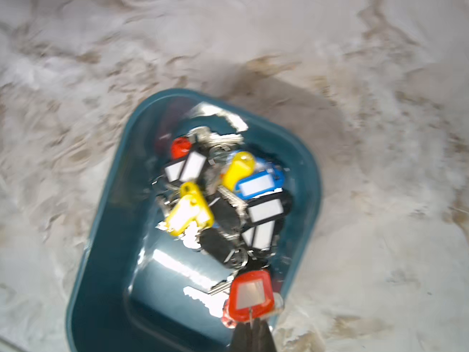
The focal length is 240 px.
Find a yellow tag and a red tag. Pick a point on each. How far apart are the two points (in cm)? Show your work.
Yellow tag: pixel (242, 165), depth ≈ 22.6 cm
Red tag: pixel (180, 144), depth ≈ 24.4 cm
Difference across the image ≈ 6.7 cm
Depth difference = 24.4 - 22.6 = 1.8 cm
Distance = √(difference across the image² + depth difference²) = √(6.7² + 1.8²) = 6.9 cm
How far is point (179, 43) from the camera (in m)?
0.247
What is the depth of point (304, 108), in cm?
23.7
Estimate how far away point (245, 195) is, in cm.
23.7
